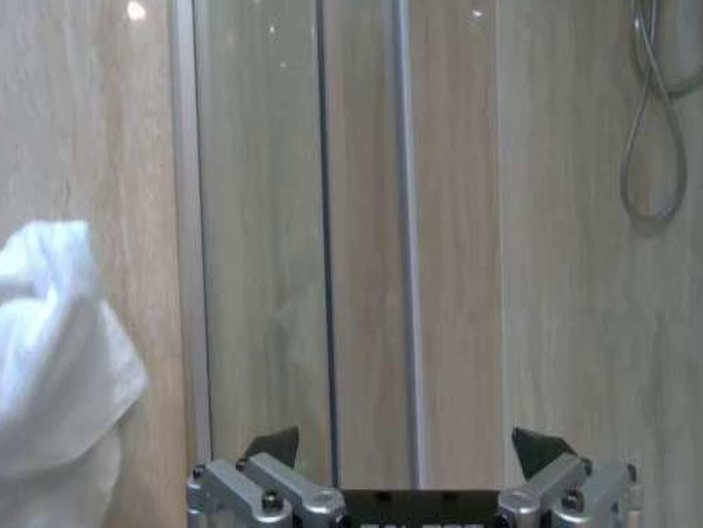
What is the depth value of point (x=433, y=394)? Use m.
1.055 m
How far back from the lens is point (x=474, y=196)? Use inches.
46.2 in
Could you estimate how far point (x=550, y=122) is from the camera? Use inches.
43.4 in
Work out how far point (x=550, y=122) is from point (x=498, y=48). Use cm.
23.7 cm
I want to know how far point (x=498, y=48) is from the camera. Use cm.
122.7 cm
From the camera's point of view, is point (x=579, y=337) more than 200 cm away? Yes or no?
No
